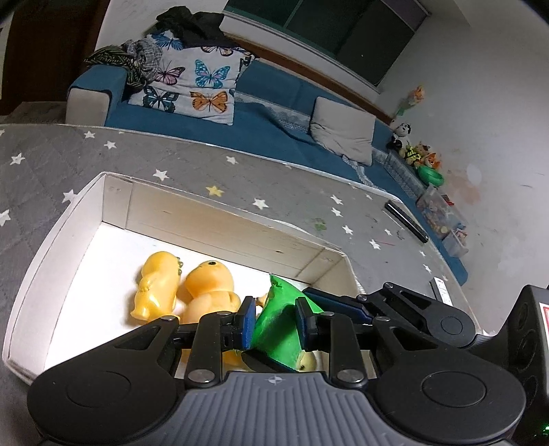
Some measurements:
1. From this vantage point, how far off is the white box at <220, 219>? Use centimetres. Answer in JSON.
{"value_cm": 24.3}
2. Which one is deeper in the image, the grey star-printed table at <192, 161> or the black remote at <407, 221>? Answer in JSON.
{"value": "black remote"}
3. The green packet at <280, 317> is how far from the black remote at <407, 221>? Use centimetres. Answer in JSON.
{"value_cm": 61.3}
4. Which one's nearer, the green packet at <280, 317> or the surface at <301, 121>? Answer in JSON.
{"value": "green packet at <280, 317>"}
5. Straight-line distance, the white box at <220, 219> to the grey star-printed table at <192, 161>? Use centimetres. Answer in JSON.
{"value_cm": 19.5}
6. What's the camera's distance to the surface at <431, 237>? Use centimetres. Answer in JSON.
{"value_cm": 163.1}
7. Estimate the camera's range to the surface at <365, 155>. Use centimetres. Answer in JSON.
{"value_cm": 190.5}
